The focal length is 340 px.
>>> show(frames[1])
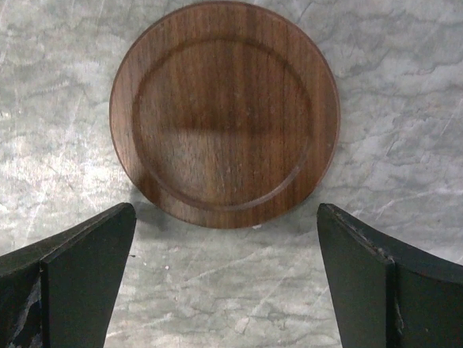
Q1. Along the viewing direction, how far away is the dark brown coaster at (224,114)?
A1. 13.3 cm

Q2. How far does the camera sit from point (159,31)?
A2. 12.2 cm

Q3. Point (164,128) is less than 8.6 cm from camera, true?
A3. nope

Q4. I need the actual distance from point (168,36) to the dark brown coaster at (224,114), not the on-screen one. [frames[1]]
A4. 3.4 cm

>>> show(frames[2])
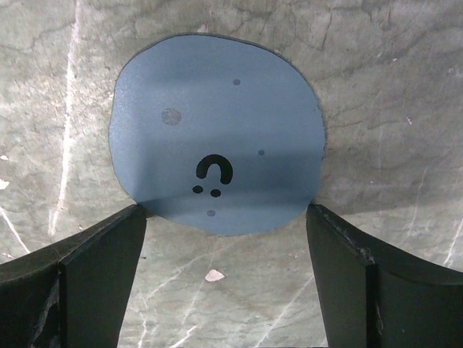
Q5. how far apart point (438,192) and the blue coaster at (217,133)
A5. 9.8 cm

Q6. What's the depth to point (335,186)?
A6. 14.3 cm

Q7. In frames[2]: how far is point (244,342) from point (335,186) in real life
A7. 12.9 cm

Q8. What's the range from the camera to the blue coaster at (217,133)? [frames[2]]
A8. 12.8 cm

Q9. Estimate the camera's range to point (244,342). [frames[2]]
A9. 21.7 cm

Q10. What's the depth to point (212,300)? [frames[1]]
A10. 17.2 cm

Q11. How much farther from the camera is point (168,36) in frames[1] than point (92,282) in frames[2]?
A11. 2.5 cm

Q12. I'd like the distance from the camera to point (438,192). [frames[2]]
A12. 14.4 cm

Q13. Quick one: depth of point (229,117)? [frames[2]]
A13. 12.5 cm

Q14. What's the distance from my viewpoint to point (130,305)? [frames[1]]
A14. 17.5 cm

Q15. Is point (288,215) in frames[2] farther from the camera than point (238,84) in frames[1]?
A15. yep

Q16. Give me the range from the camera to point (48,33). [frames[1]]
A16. 12.9 cm

